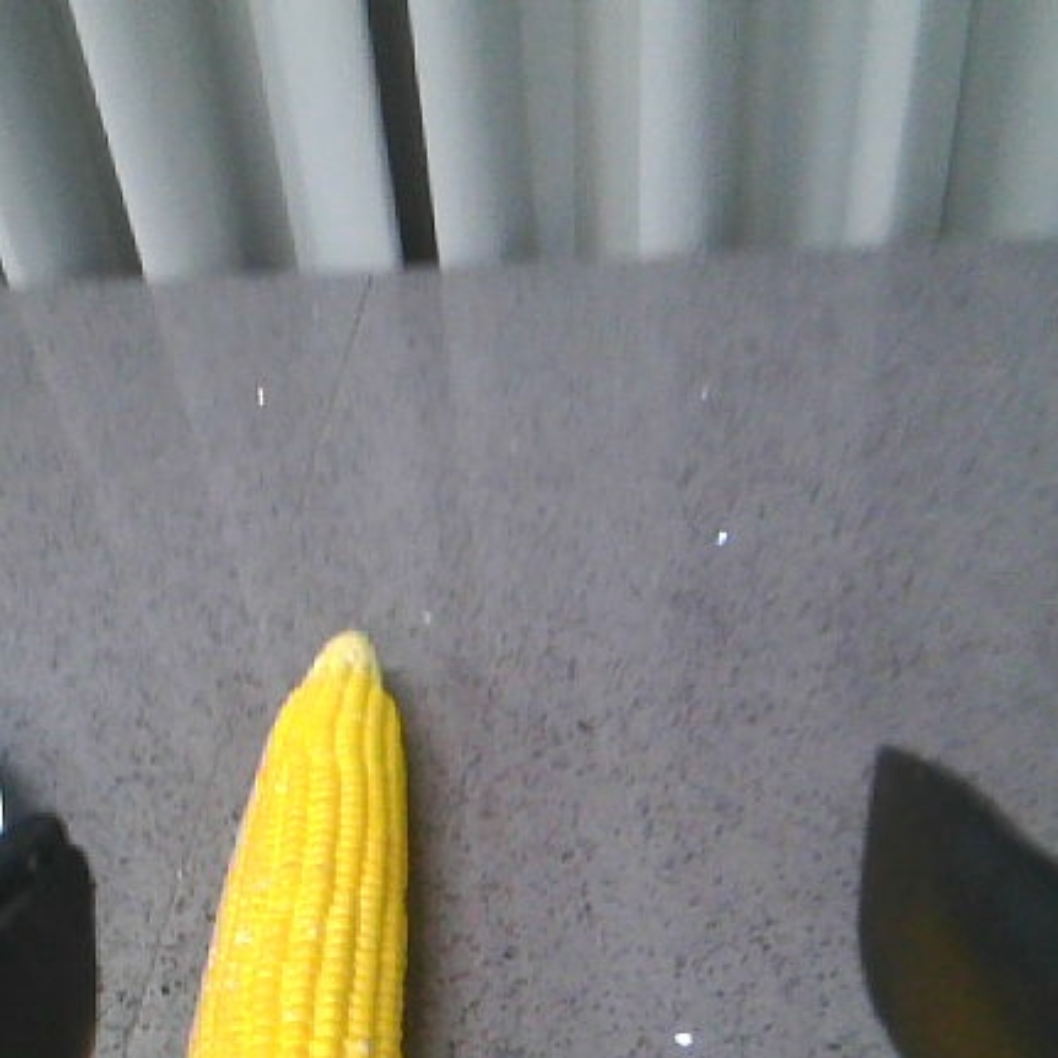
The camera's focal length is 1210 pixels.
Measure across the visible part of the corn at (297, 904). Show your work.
Actual size ≈ 4.8 cm
Opposite edges: (219, 903), (403, 907)
Size in the image = √((403 - 219)² + (907 - 903)²) = 184 px
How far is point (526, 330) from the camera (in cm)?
62.8
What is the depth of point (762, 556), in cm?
46.9
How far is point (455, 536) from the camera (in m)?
0.495
